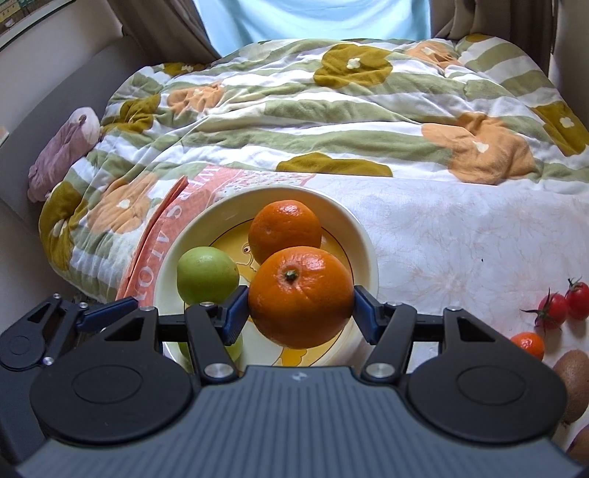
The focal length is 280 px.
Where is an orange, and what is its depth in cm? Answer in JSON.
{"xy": [301, 292], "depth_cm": 11.3}
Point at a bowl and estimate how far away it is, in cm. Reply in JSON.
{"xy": [221, 226], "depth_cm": 28.1}
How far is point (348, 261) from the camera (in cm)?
23.3
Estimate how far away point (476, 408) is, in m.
0.037
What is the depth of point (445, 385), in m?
0.047
